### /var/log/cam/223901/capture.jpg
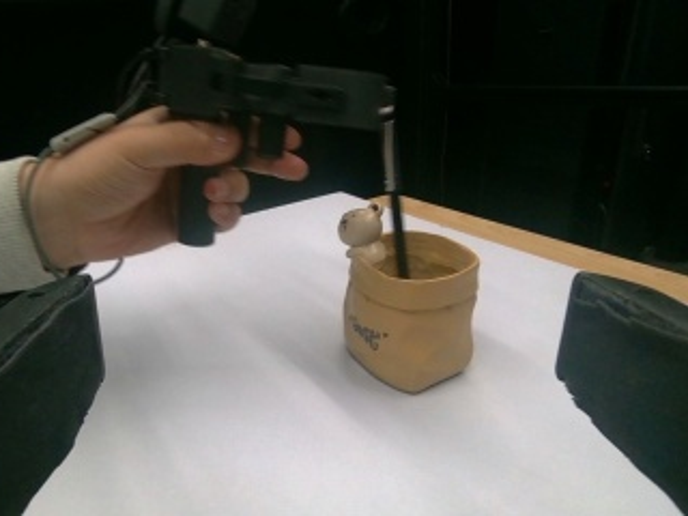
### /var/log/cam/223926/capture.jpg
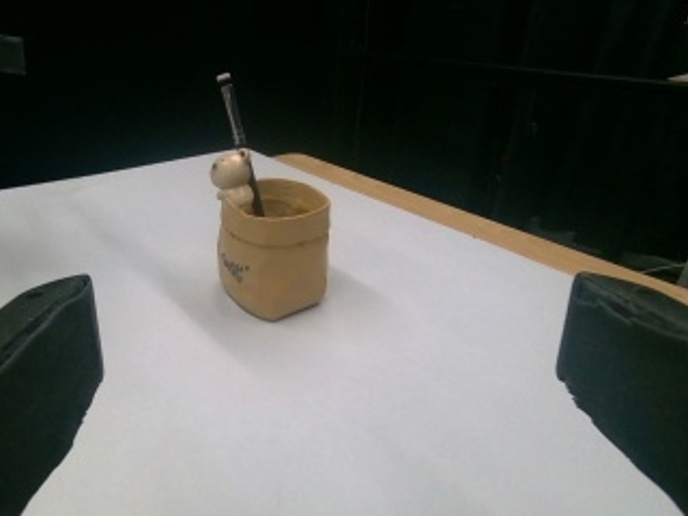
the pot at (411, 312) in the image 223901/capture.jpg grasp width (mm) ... 77
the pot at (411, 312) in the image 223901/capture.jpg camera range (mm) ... 259
